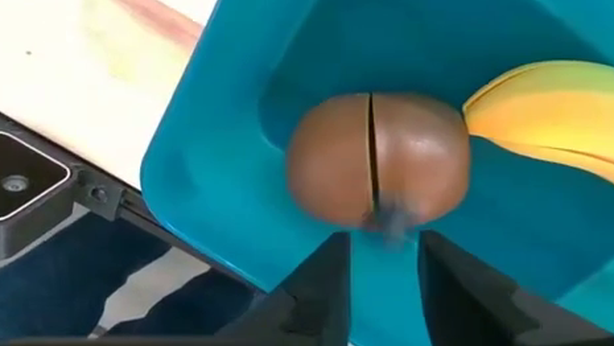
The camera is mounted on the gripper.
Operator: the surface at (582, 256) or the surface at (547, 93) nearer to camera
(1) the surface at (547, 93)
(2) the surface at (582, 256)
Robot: 1
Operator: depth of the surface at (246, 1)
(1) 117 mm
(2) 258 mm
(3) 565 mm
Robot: 1
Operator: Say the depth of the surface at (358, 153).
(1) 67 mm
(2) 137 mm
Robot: 2
